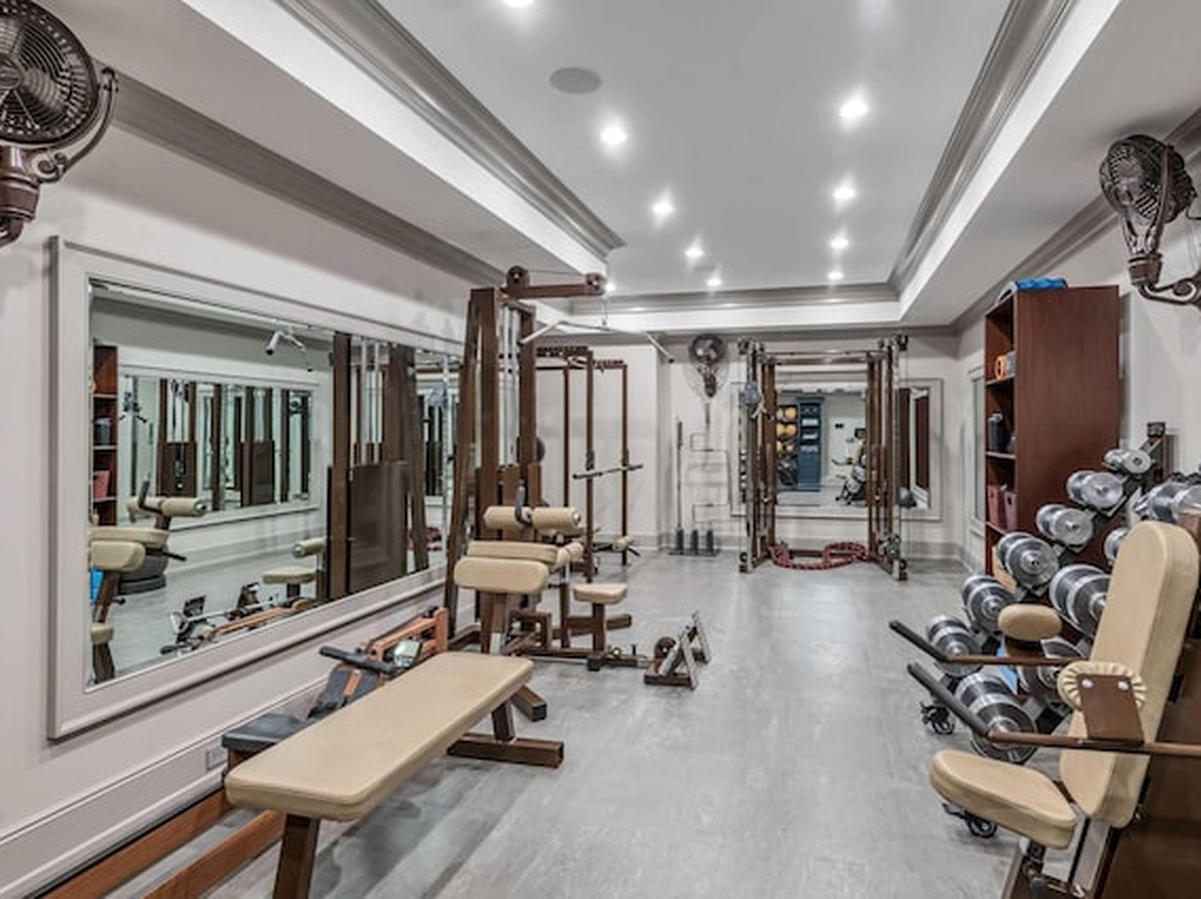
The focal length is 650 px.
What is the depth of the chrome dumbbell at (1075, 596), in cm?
249.9
